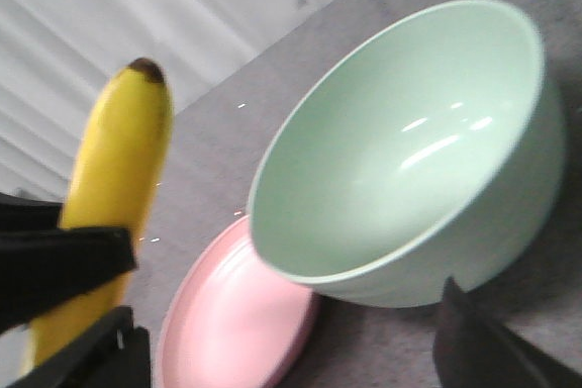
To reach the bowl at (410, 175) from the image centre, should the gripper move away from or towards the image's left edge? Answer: away from
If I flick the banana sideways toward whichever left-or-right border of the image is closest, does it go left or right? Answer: left
